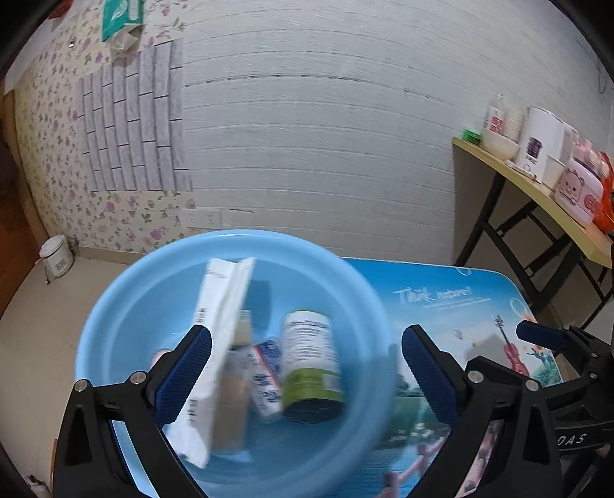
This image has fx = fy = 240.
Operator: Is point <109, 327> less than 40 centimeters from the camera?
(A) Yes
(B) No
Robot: A
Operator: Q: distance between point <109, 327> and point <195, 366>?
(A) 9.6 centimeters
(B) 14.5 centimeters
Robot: B
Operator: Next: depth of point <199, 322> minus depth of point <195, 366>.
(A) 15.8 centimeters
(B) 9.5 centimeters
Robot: B
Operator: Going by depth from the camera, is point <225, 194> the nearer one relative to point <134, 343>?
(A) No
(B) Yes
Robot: A
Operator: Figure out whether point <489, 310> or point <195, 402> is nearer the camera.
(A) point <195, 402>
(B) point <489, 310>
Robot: A
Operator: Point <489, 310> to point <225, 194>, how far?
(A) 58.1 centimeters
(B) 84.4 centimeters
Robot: B
